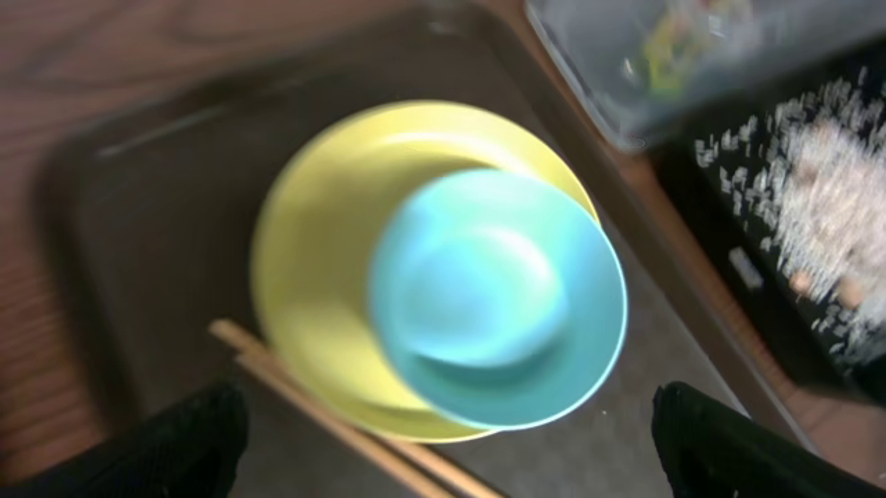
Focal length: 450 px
Which vertical direction in the frame gets the light blue bowl at column 500, row 296 over to the yellow plate at column 404, row 143?
=> Up.
Which way, right or left, must a person slide the light blue bowl at column 500, row 296 in this image to put it in line with the gripper?
=> Left.
Does the yellow plate at column 404, row 143 show up to the left of the hand in the frame?
=> Yep.
